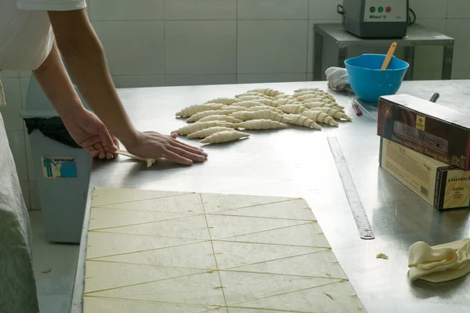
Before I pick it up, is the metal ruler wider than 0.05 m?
No
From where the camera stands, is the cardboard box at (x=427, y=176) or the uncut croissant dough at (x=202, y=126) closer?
Closer: the cardboard box
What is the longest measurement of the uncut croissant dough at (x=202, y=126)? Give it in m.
It measures roughly 0.16 m.
